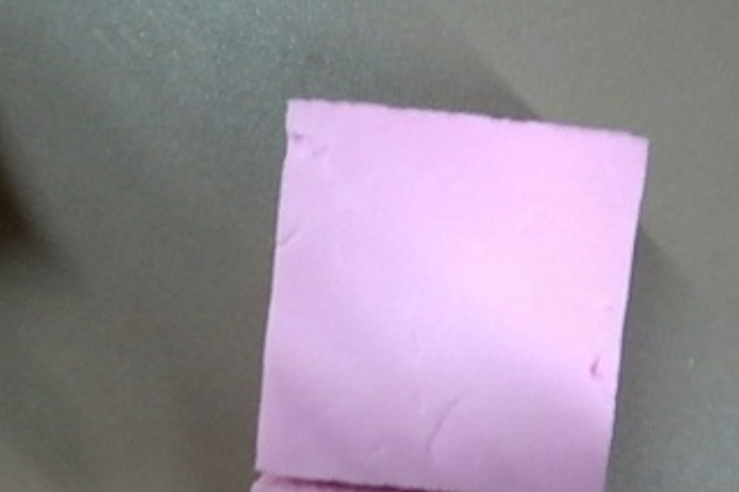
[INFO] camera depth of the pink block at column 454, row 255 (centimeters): 15
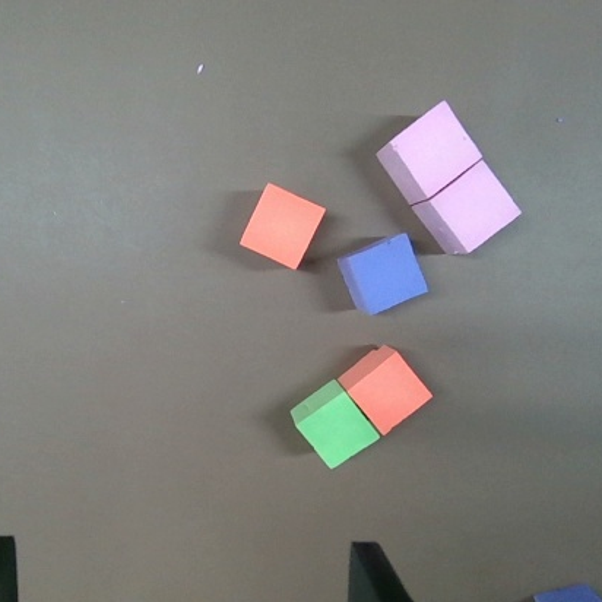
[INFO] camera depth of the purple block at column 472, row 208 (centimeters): 52
